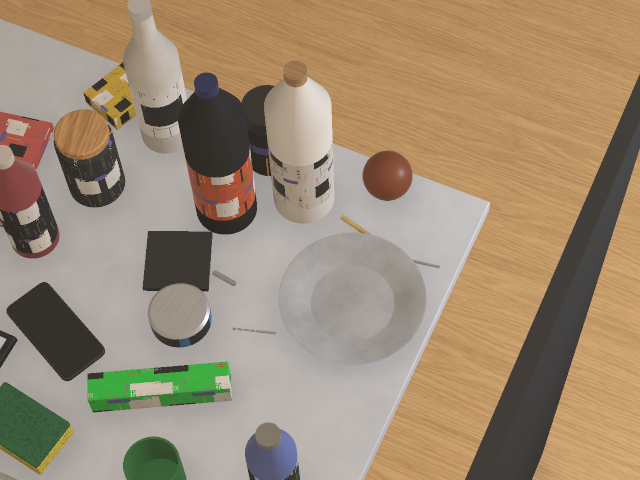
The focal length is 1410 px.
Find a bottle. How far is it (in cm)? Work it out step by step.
Pixel: (300, 146)
Edges: (268, 143), (332, 140)
Size in the image = sqrt((332 - 268)**2 + (143 - 140)**2) = 64 px
Real size ~ 8.5 cm
Depth = focal length * real size / size in the image = 1410 * 8.5 / 64 = 187.3 cm
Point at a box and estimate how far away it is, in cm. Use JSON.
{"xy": [112, 98], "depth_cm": 209.0}
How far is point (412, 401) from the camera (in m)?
2.79
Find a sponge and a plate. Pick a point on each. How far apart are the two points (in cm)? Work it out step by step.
Sponge: pixel (30, 429), depth ~ 183.3 cm
Plate: pixel (352, 298), depth ~ 194.5 cm
Offset across the image ~ 45.4 cm
Depth offset = 194.5 - 183.3 = 11.2 cm
Distance = sqrt(offset across the image**2 + depth offset**2) = sqrt(45.4**2 + 11.2**2) = 46.8 cm
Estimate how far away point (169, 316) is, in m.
1.90
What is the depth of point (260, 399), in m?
1.88
